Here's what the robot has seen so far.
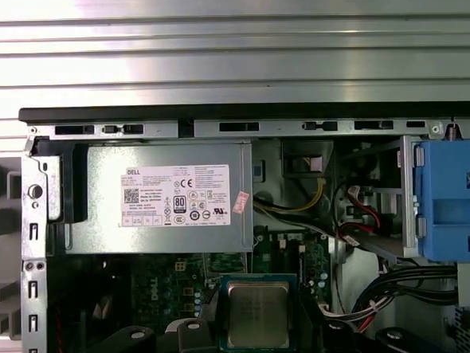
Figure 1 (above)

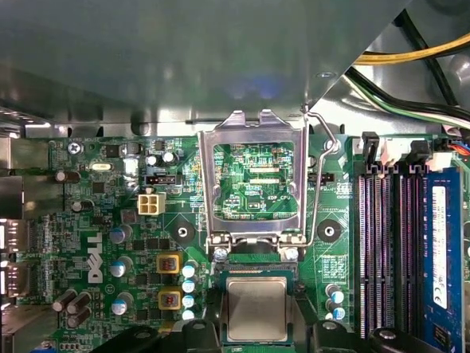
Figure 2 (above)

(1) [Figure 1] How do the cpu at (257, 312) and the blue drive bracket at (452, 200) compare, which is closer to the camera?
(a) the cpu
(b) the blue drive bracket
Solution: a
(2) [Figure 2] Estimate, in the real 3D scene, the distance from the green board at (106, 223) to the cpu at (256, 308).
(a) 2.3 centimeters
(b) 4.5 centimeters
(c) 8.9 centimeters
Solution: c
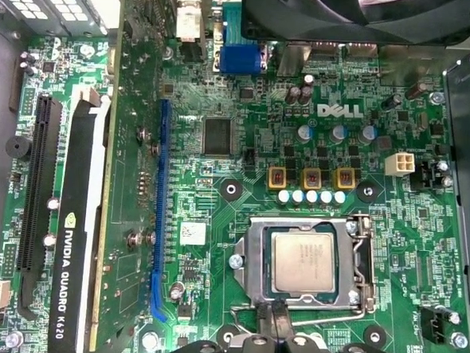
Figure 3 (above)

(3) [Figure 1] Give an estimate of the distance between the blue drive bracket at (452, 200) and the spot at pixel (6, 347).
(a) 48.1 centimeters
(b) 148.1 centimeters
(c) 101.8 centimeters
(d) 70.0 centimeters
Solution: a
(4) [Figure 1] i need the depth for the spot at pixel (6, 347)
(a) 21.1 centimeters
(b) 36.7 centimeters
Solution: b
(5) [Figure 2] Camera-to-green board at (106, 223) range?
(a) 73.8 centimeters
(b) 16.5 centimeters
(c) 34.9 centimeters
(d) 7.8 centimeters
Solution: b
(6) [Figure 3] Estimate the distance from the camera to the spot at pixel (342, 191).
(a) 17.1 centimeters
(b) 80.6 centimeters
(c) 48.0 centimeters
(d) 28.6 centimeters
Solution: a
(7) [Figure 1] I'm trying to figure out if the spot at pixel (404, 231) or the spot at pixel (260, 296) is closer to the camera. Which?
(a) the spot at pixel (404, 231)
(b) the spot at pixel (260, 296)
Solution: b
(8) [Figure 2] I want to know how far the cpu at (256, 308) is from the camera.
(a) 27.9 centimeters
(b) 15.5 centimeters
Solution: b
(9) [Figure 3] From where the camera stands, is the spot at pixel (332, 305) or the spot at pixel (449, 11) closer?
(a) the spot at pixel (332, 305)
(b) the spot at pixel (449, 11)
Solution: b
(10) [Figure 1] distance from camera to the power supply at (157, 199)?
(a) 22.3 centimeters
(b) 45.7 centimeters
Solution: a
